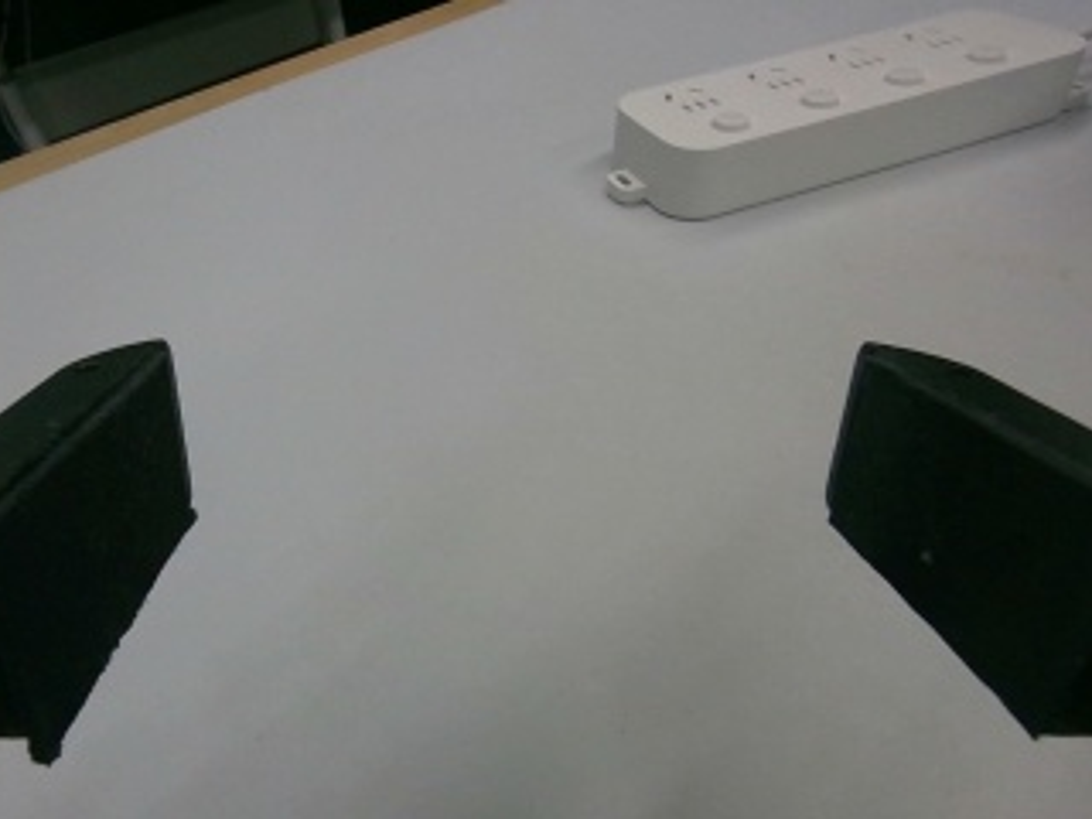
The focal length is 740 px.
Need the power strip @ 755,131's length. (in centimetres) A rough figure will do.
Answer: Roughly 20 centimetres at its longest.
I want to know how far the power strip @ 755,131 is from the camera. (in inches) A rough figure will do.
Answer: 12 inches or so.
